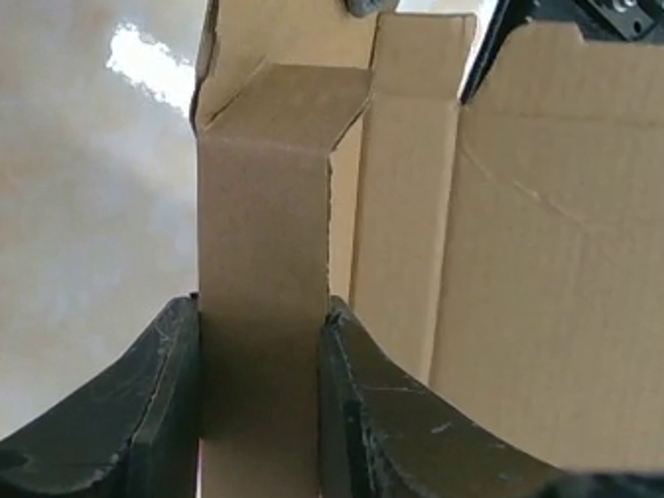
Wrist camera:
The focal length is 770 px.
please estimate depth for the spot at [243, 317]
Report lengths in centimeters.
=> roughly 12.9 centimeters
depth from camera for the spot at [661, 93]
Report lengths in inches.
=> roughly 7.9 inches
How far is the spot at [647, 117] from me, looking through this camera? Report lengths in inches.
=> roughly 8.1 inches
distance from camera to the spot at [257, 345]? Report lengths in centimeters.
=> roughly 13.0 centimeters
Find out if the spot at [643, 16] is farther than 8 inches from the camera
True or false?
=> true
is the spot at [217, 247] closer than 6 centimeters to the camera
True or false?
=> false
